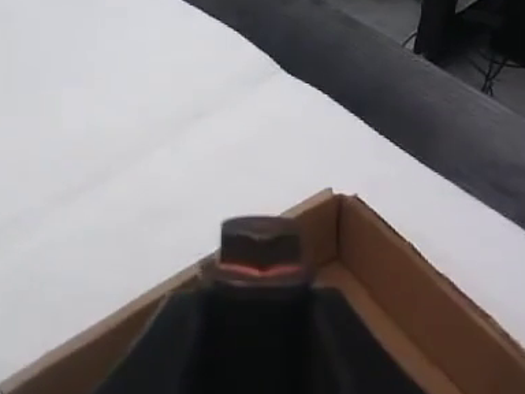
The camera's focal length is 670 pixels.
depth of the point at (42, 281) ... 309 mm
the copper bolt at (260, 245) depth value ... 109 mm
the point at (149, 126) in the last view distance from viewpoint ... 372 mm
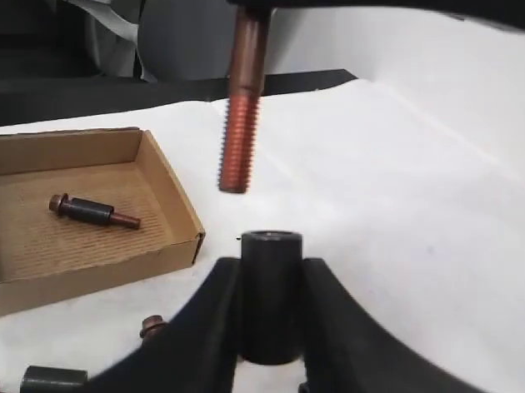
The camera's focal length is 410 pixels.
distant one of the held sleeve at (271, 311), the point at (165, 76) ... The point at (165, 76)
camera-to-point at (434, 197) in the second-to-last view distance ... 341 mm
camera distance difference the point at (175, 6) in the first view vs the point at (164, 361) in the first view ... 354 mm
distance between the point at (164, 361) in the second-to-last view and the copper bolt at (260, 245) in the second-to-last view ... 26 mm
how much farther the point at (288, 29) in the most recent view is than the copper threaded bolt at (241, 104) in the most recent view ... 838 mm
